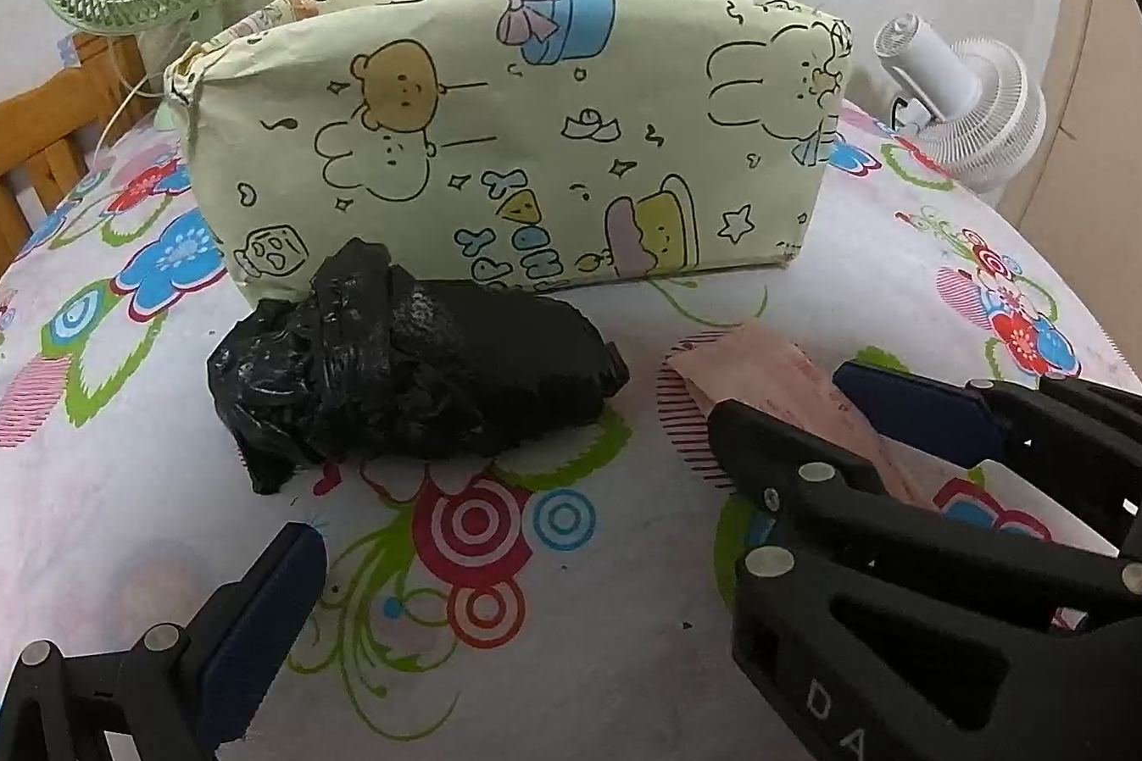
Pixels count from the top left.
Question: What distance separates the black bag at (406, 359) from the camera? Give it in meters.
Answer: Around 0.116 meters.

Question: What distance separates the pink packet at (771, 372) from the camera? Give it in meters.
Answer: Around 0.139 meters.

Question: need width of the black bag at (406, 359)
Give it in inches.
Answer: roughly 1.9 inches

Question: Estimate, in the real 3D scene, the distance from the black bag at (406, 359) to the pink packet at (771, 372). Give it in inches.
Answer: 3.9 inches

